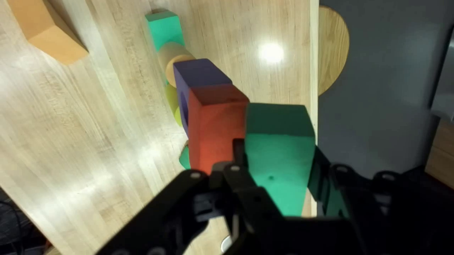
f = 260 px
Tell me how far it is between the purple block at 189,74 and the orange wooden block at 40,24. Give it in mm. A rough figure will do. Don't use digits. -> Two hundred nine millimetres
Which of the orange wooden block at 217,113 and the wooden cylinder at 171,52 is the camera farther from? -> The wooden cylinder
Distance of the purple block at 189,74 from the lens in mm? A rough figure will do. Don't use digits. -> Two hundred thirty millimetres
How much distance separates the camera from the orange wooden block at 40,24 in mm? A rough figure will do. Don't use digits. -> Three hundred two millimetres
